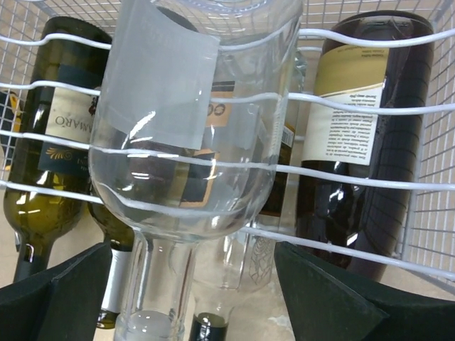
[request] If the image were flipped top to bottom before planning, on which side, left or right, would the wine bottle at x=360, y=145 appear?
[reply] right
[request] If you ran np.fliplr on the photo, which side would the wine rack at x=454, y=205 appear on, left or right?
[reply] left
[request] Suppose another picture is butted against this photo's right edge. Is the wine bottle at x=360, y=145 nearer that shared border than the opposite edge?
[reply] yes
